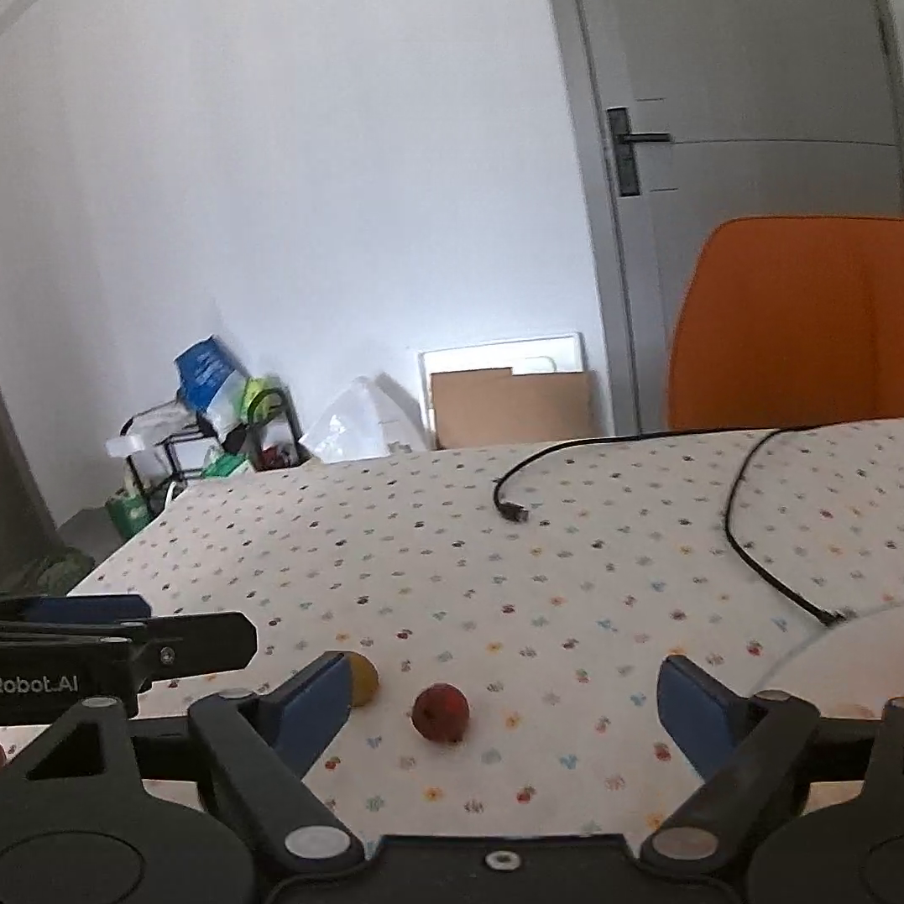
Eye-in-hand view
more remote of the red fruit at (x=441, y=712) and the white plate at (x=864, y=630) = red fruit
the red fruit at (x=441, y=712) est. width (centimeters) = 2.5
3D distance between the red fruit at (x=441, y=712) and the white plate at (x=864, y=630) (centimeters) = 17.1
